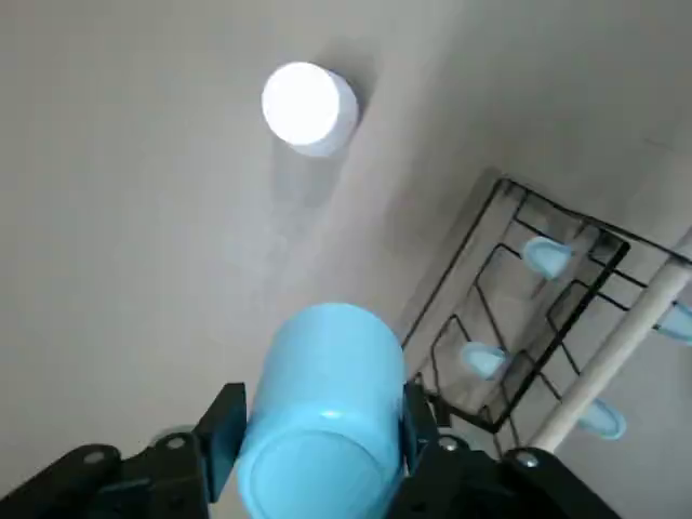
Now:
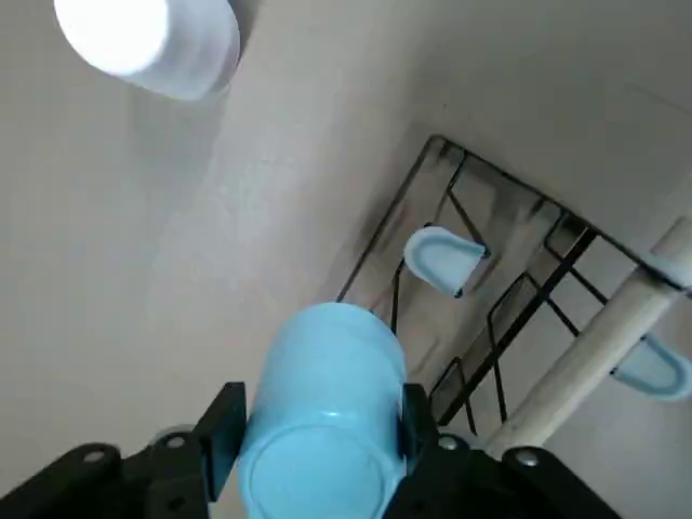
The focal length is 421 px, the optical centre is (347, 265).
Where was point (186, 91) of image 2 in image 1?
[325, 150]
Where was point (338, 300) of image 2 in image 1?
[426, 305]
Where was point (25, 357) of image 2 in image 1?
[167, 358]
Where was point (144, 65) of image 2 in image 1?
[316, 140]
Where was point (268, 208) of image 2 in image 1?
[374, 234]
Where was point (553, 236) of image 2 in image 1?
[595, 251]
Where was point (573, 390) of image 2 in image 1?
[635, 333]
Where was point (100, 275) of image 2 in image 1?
[235, 289]
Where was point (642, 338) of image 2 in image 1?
[674, 303]
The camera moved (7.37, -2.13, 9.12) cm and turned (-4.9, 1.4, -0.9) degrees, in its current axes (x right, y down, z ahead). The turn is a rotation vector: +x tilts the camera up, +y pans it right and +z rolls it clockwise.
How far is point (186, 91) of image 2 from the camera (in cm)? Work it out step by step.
Match in image 1: (325, 150)
Lens distortion: small
With the camera's turn undone = (325, 150) rotated by (4.9, -1.4, 0.9) degrees = (316, 110)
Shift in x = 316 - 186 = 130 px
Pixels from centre = 316 - 347 = -31 px
Depth = (focal length * move right - pixels from centre * move ahead) / shift = (421 * 7.37 - (-31) * 9.12) / 130 = (3102.77 - (-282.72)) / 130 = 3385.49 / 130 = 26.0 cm
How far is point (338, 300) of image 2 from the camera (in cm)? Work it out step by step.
Match in image 1: (426, 305)
Lens distortion: small
With the camera's turn undone = (426, 305) rotated by (4.9, -1.4, 0.9) degrees = (415, 270)
Shift in x = 415 - 338 = 77 px
Pixels from centre = 415 - 347 = 68 px
Depth = (focal length * move right - pixels from centre * move ahead) / shift = (421 * 7.37 - 68 * 9.12) / 77 = (3102.77 - 620.16) / 77 = 2482.61 / 77 = 32.2 cm
